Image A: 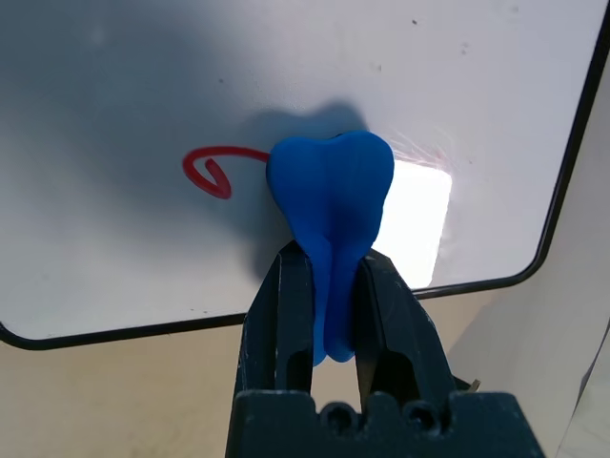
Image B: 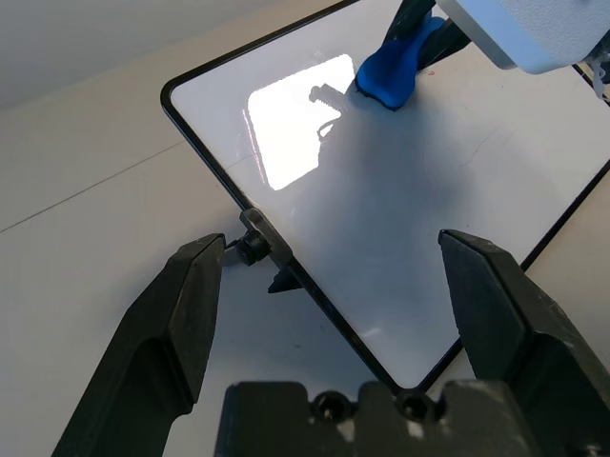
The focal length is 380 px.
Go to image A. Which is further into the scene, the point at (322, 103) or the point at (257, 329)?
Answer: The point at (322, 103).
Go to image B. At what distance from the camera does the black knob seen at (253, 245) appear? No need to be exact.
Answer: Approximately 182 millimetres.
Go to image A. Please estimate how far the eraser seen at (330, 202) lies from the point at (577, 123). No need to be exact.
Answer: Approximately 96 millimetres.
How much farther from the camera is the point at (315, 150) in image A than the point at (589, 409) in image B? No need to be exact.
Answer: 36 millimetres.
